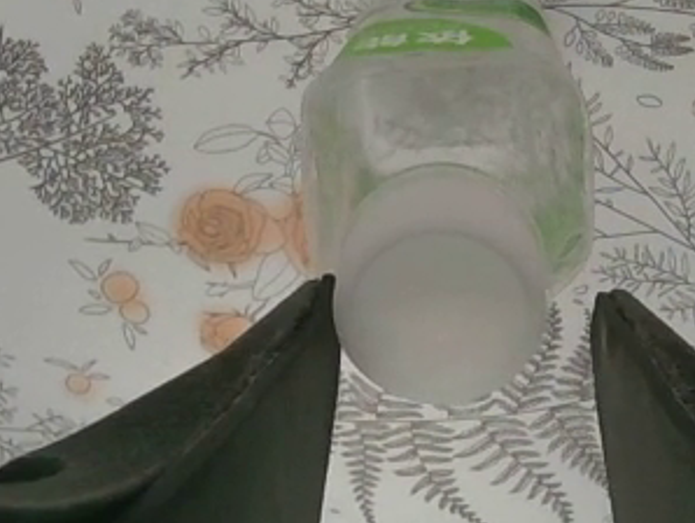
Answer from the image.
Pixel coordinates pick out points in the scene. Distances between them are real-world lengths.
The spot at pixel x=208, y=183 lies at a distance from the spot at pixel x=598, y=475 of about 173 millimeters.
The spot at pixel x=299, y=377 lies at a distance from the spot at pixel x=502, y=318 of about 34 millimeters.
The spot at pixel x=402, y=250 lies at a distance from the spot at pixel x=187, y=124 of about 180 millimeters.
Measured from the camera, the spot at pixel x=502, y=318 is 133 millimeters away.
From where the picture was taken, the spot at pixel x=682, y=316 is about 304 millimeters away.
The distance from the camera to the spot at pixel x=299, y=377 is 114 millimeters.
